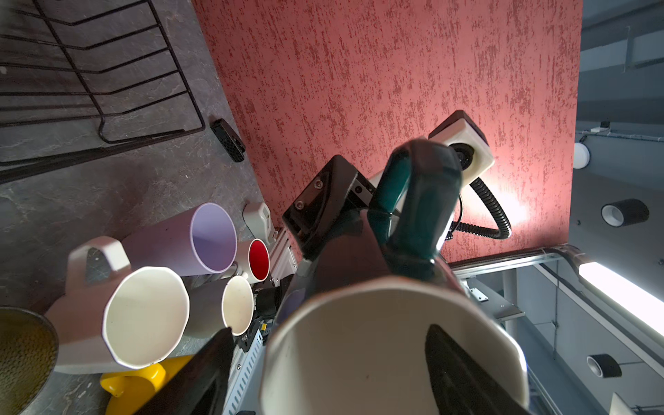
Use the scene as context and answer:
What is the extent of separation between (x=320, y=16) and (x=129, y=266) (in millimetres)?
690

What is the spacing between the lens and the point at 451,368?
7.6cm

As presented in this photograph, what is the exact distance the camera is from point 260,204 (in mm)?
625

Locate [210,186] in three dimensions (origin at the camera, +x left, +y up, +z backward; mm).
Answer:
(260, 41, -512)

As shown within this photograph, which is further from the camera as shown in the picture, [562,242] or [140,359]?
[562,242]

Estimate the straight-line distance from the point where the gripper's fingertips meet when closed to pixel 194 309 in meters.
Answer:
0.326

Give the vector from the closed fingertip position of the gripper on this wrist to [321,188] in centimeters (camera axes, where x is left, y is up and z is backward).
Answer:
(0.5, 6.3, -7.9)

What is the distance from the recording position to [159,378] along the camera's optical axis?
24.2 cm

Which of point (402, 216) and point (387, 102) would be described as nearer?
point (402, 216)

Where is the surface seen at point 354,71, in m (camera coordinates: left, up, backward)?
(-0.071, 0.359, -0.666)

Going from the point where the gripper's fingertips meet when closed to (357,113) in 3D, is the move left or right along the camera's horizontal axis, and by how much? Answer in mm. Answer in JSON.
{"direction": "right", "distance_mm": 86}

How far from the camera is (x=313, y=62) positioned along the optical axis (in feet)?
2.184

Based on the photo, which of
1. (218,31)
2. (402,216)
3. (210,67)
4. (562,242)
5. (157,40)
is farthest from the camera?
(562,242)

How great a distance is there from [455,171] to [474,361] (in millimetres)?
56

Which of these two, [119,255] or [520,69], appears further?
[520,69]

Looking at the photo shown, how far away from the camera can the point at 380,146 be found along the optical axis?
0.731 meters

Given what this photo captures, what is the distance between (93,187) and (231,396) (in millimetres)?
400

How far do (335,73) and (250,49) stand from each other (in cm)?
25.0

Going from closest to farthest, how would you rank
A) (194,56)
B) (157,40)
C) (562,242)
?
1. (157,40)
2. (194,56)
3. (562,242)

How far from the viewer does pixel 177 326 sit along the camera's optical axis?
0.247m

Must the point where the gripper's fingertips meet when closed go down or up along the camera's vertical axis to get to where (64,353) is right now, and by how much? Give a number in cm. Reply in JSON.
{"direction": "down", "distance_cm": 6.2}

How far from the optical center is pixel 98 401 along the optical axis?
0.256 meters

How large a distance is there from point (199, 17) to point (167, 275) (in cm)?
72.7

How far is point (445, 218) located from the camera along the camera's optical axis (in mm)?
76

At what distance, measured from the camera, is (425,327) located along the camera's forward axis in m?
0.098

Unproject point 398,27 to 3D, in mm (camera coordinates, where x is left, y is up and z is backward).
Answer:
(-184, 447, -622)

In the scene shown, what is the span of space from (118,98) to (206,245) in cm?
24.7
